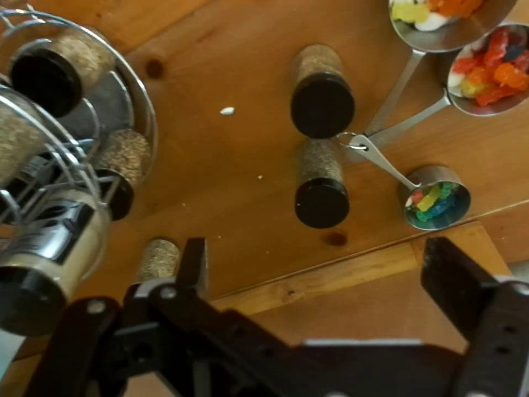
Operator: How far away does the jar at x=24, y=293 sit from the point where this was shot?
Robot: 0.224 metres
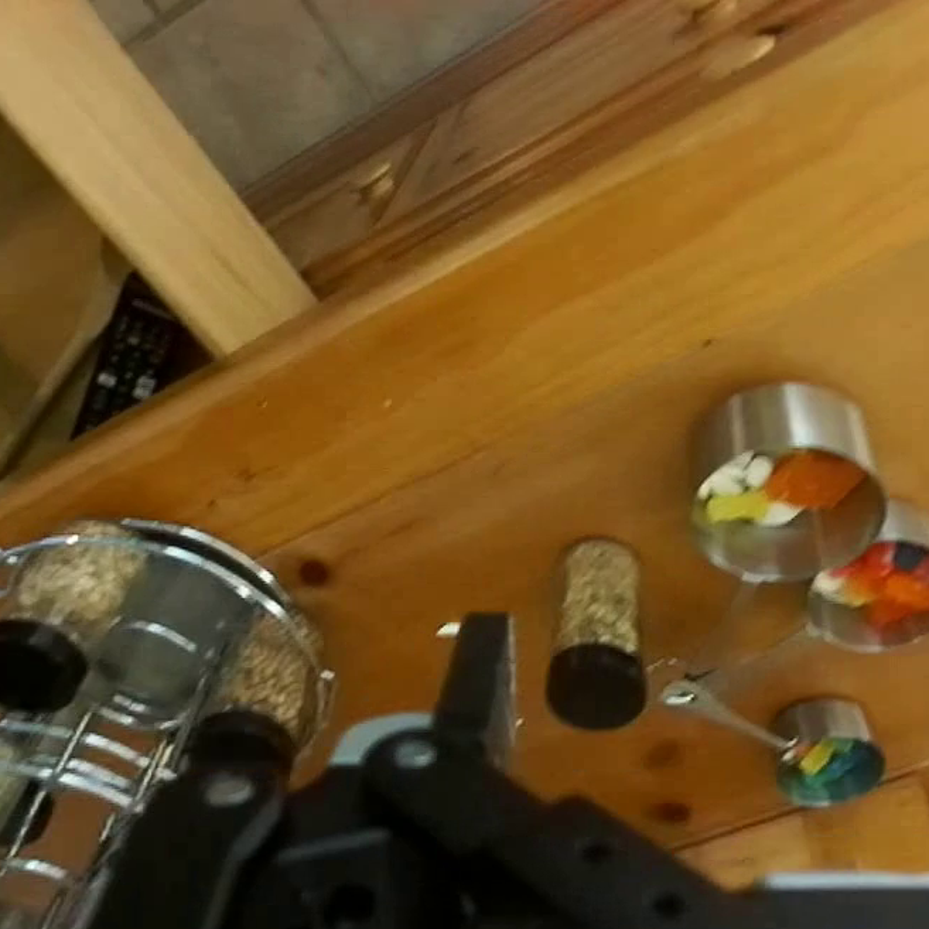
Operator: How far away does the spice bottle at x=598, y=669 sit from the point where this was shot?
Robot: 0.437 metres
